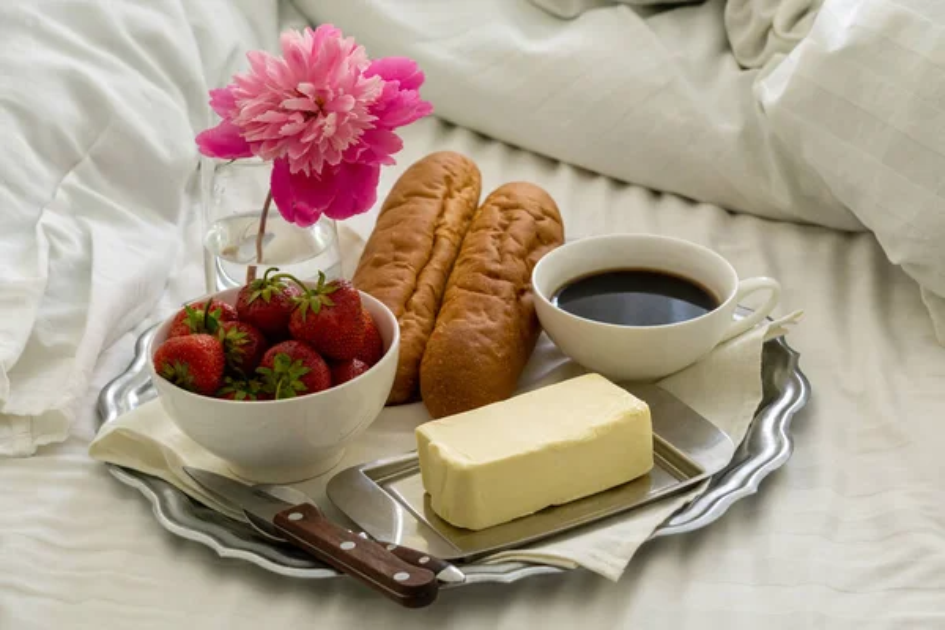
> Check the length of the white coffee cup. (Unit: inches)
around 5.1 inches
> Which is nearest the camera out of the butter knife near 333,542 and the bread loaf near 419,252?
the butter knife
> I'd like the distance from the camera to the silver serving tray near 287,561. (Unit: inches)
around 33.8 inches
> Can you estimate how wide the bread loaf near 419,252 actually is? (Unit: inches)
around 2.0 inches
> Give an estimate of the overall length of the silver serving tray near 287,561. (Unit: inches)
around 13.0 inches
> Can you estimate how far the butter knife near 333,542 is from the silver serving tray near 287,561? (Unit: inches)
around 1.3 inches
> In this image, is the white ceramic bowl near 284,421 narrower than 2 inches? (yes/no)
no
